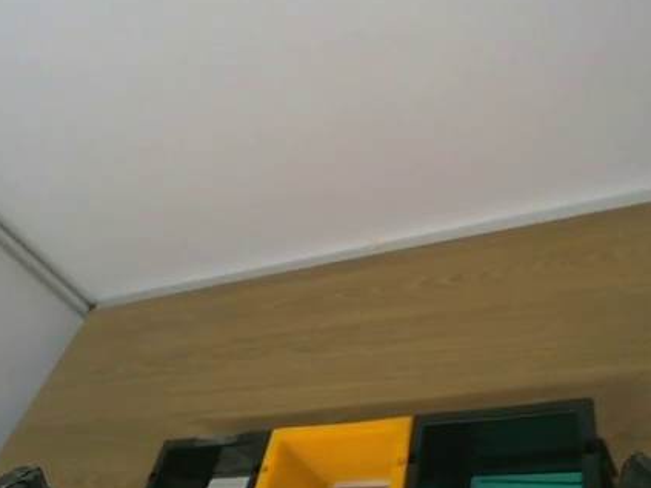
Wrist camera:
* **the point at (600, 425) depth value:** 42.0 centimeters
* **Euclidean the point at (126, 147)–the point at (143, 270):** 23.5 centimeters
* **the point at (644, 288) distance from lens:** 48.4 centimeters
* **sensor-to-point at (528, 287) distance:** 54.7 centimeters
* **closer one (the point at (143, 270), the point at (126, 147)):** the point at (126, 147)
